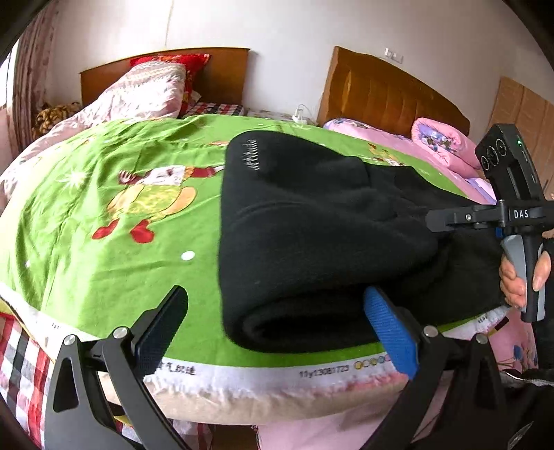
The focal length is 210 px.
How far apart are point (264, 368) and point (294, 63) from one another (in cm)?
171.1

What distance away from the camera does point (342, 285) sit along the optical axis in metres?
0.097

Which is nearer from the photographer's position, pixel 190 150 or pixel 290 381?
pixel 290 381

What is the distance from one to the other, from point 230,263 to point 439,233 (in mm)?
156

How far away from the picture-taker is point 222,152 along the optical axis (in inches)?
11.87

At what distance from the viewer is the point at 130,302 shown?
0.380 feet

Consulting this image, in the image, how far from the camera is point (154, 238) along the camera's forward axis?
16.2 centimetres

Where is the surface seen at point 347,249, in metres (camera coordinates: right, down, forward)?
(0.036, 0.011, 0.104)

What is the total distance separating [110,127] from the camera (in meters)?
0.311

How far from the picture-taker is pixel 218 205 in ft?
0.681

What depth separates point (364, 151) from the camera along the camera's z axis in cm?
46.4

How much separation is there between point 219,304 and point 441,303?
17.1 centimetres

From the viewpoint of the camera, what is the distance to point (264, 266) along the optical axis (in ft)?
0.307

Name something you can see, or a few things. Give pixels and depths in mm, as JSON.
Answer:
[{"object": "green bed sheet", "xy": [321, 372], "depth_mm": 106}]

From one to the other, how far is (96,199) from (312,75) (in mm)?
1650

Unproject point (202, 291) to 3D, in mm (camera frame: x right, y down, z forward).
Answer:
(-50, 44, 137)

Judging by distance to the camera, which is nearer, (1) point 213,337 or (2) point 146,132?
(1) point 213,337
